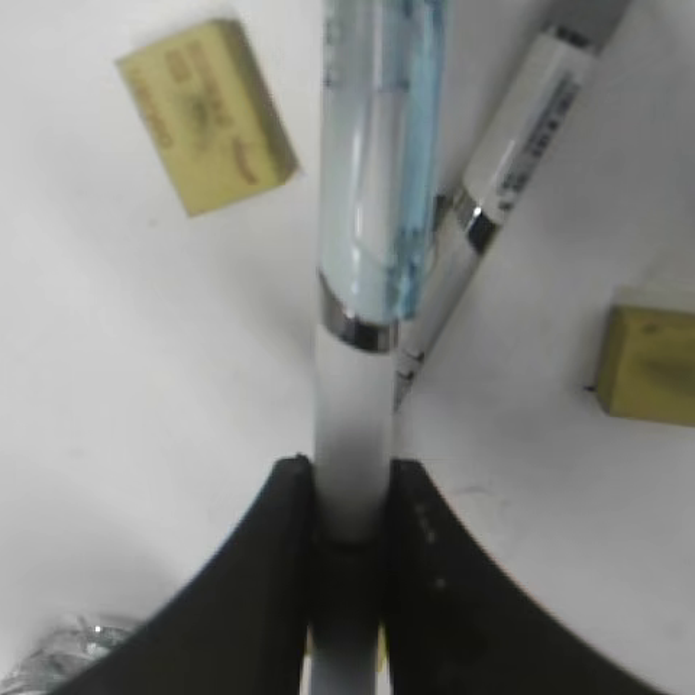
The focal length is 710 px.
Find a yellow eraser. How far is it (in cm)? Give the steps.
Position in the image: (194, 83)
Opposite edges: (154, 140), (266, 93)
Span in the image = √((266 − 154)² + (140 − 93)²) = 121 px
True span ≈ 2.3 cm
Depth = focal length × true span / span in the image = 710 × 2.3 / 121 = 13.5 cm
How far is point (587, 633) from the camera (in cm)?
18.6
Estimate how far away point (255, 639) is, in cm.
6.9
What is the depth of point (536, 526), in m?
0.17
